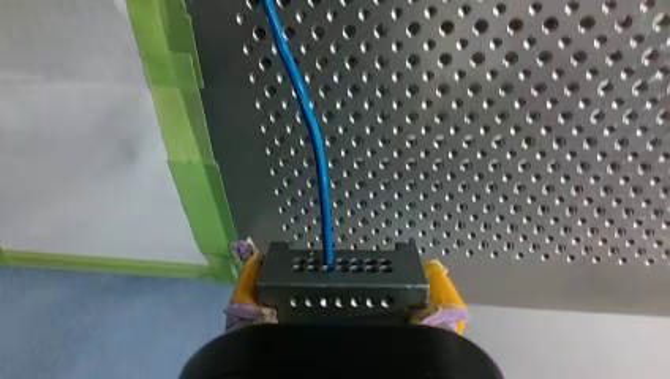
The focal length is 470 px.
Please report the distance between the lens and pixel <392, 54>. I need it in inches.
12.1

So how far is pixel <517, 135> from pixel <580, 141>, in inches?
1.6

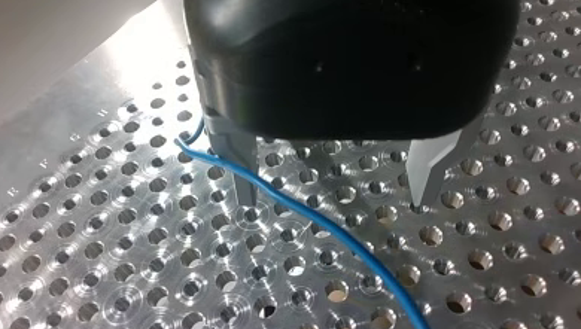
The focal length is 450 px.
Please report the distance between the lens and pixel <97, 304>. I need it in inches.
7.3

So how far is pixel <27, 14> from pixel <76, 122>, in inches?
5.2

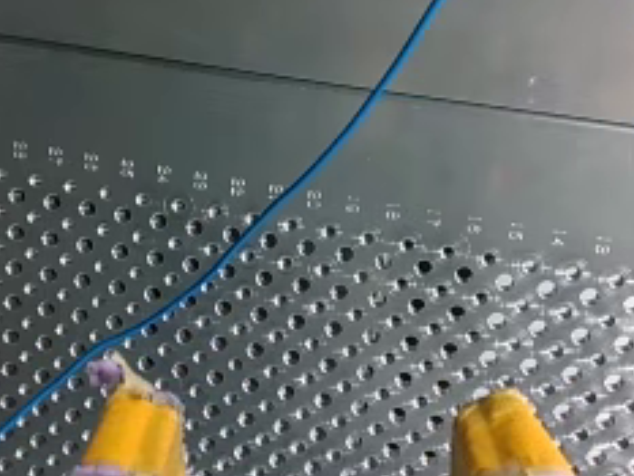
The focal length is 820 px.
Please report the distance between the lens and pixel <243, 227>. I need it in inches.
16.5

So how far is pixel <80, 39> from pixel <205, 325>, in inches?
6.2

